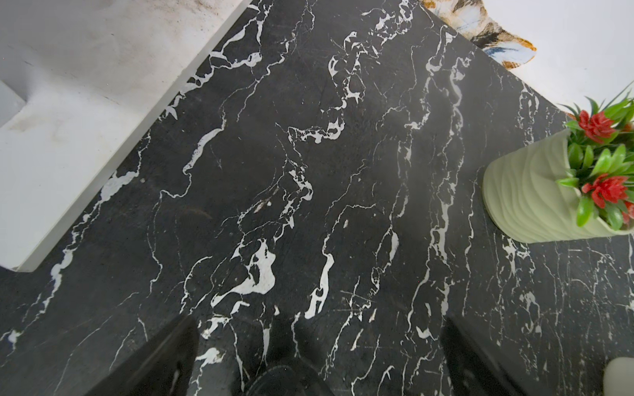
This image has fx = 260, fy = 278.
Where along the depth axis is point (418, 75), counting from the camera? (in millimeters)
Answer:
327
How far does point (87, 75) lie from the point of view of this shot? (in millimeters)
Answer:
192
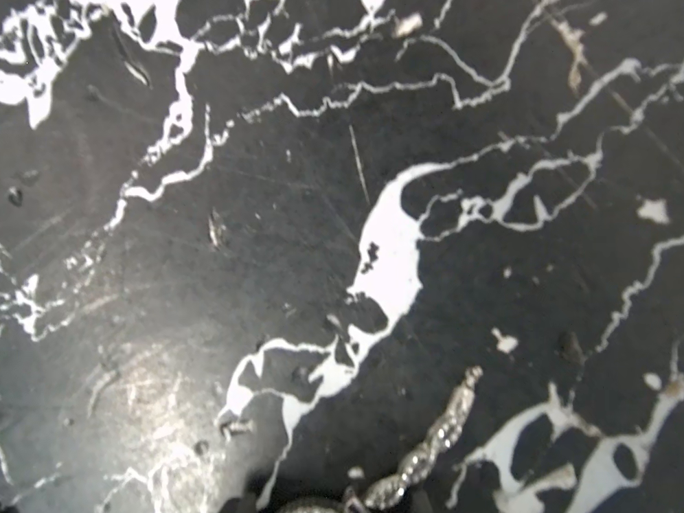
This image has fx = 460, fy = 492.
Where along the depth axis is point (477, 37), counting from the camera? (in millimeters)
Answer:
103
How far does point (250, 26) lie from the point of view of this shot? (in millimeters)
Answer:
103
